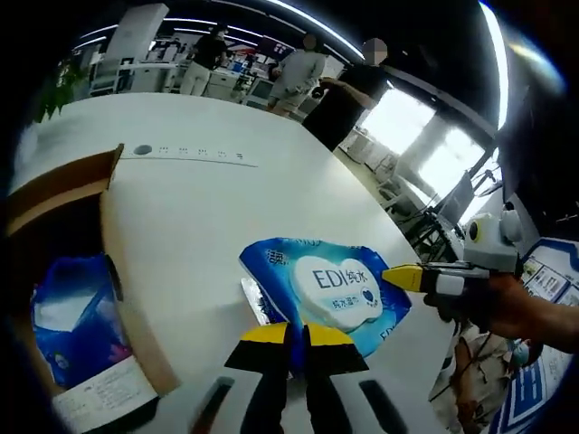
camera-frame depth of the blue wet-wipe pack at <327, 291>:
5.4 inches.
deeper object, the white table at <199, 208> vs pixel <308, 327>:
The white table at <199, 208>.
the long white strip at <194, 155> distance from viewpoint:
12.2 inches.
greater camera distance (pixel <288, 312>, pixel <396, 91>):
Pixel <396, 91>.
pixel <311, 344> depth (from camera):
3.2 inches.
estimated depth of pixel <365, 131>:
140.7 inches.
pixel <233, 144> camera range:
16.2 inches.
